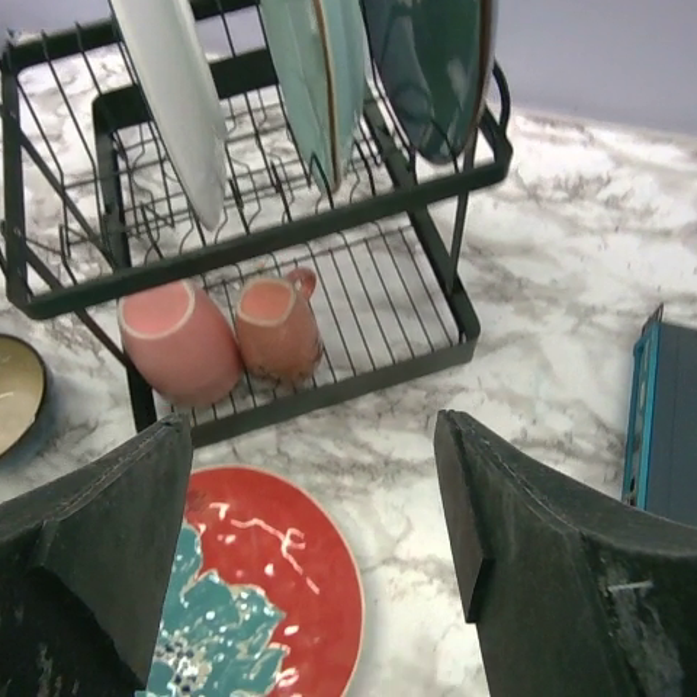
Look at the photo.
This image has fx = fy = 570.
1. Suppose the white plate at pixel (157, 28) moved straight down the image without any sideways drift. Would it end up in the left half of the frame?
yes
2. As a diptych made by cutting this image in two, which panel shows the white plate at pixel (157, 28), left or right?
left
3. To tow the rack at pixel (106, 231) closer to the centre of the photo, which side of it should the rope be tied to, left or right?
right
